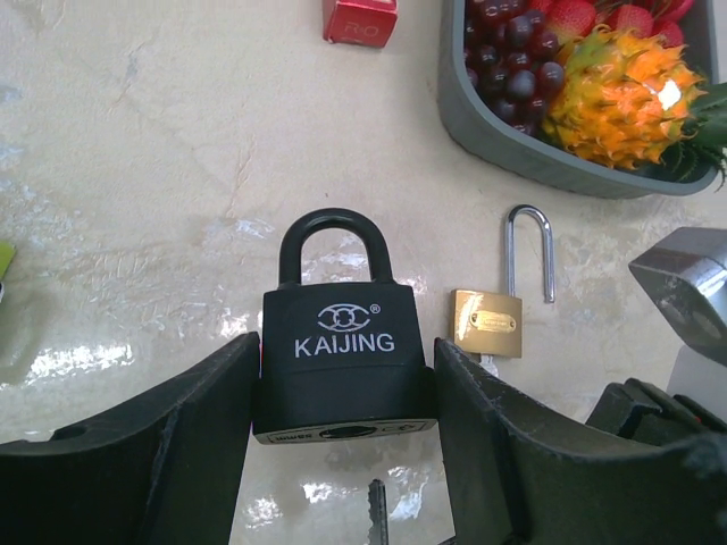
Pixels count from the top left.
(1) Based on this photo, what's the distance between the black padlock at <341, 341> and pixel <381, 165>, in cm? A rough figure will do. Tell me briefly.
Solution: roughly 23 centimetres
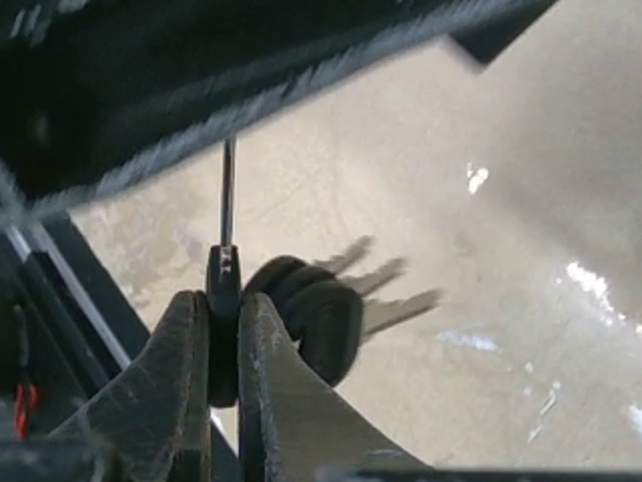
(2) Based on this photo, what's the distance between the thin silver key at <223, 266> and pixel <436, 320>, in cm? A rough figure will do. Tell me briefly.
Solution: roughly 16 centimetres
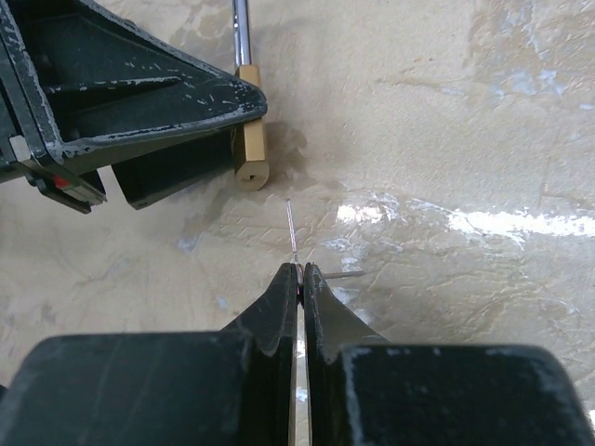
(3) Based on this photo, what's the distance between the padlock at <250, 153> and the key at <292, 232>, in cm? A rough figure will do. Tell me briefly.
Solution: roughly 6 centimetres
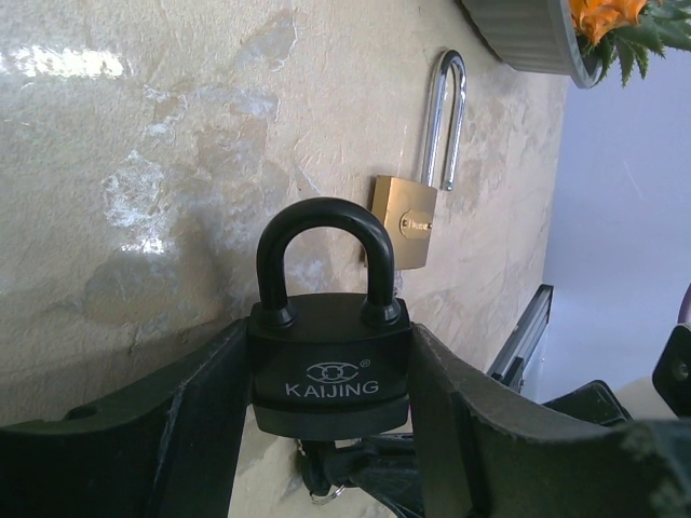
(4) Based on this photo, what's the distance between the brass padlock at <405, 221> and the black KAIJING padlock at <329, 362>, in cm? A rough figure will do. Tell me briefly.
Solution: roughly 10 centimetres
